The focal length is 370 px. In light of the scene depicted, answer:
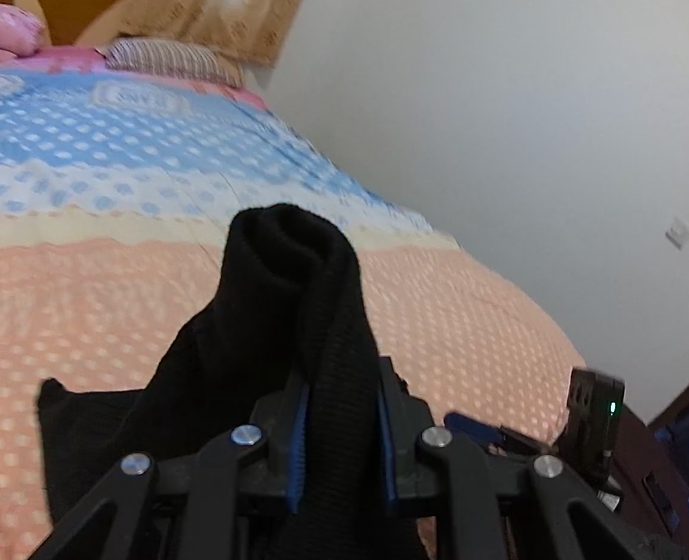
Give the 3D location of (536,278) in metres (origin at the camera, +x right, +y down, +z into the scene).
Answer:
(0.746, -0.003, 1.294)

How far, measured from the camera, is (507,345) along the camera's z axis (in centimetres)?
50.0

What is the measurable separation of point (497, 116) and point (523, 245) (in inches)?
20.78

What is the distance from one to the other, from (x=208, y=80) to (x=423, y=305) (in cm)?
136.0

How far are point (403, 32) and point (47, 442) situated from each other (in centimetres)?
189.7

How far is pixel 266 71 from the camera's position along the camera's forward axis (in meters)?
1.794

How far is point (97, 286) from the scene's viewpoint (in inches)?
12.31

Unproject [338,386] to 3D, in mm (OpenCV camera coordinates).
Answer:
(-2, 28, 95)

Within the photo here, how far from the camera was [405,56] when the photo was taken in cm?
148.9

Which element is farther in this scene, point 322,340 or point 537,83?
point 537,83

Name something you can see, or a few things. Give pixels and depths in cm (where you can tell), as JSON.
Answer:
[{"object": "pants", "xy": [293, 318]}, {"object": "striped pillow", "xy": [168, 58], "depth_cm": 115.6}]

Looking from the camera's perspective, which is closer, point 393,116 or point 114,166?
point 114,166

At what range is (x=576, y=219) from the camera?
115.6 cm

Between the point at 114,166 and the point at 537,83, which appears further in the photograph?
the point at 537,83

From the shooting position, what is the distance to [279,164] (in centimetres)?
82.0

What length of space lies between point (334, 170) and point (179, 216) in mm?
582

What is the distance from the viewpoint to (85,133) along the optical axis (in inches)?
21.63

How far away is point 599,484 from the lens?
0.617ft
